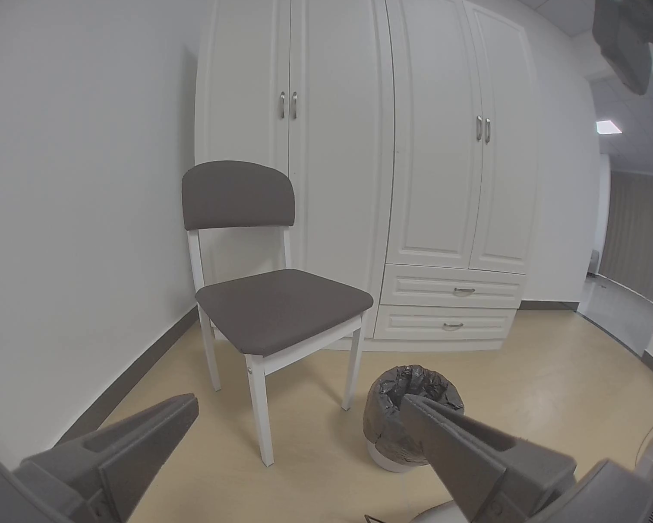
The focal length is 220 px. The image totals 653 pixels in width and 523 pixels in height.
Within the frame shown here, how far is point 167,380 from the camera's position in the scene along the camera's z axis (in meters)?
0.69

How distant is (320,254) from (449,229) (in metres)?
0.55

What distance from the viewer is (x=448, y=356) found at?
1023mm

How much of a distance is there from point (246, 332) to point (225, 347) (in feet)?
2.48

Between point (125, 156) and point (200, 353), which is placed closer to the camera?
point (125, 156)

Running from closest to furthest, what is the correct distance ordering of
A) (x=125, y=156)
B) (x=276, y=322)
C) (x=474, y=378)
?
(x=276, y=322), (x=125, y=156), (x=474, y=378)

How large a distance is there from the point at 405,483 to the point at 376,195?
3.122ft

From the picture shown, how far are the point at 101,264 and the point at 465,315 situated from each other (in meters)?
1.53

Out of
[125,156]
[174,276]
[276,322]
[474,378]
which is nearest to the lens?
[276,322]

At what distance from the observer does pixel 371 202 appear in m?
0.87

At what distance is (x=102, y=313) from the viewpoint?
523 millimetres

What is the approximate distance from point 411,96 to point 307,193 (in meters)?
0.57

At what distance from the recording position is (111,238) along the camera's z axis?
0.58 meters

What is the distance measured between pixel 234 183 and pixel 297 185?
27.4cm

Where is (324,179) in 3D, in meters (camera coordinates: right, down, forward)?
(-0.002, -0.313, 0.840)

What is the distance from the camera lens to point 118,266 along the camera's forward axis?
24.28 inches

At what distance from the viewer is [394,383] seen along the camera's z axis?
0.54 metres

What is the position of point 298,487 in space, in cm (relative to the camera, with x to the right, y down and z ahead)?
(-5.3, 57.9, 40.1)

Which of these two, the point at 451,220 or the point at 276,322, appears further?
the point at 451,220

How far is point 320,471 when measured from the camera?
45.2 centimetres

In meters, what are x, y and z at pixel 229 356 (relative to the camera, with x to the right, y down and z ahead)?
(-0.443, 0.436, 0.912)

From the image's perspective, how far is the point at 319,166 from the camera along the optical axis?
828mm

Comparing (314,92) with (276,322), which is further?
(314,92)
